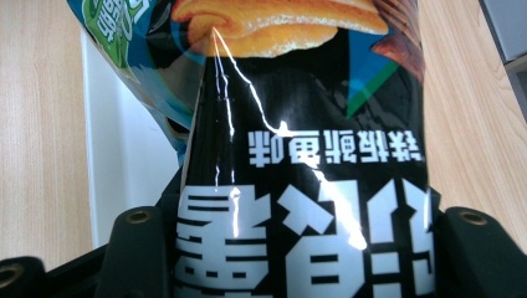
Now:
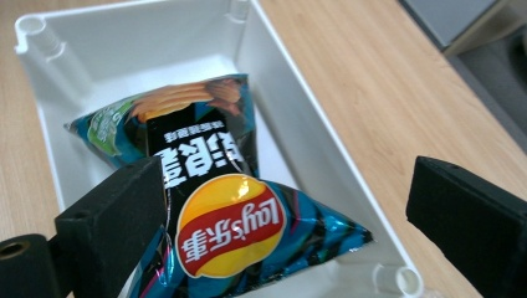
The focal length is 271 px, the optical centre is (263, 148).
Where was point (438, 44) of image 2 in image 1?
[500, 56]
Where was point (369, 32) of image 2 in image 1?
[436, 31]
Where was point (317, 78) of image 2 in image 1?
hidden
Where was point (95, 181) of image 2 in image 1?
[122, 120]
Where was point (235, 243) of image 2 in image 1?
hidden
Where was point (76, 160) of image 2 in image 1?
[108, 94]
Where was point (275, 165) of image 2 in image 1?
hidden
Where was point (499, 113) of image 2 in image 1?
out of view
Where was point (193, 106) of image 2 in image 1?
moved
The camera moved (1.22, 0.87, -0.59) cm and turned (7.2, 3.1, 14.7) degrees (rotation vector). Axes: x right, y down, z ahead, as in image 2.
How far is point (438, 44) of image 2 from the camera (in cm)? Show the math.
In image 1: (500, 56)
Lens distortion: small
Without the rotation = (500, 56) rotated by (-7.2, -3.1, -14.7) degrees = (442, 45)
Shift in x = 442 - 438 = 4 px, too small to triangulate
Depth ~ 126.6 cm
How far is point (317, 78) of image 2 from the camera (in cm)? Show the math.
In image 1: hidden, so can't triangulate
Depth ~ 33.6 cm
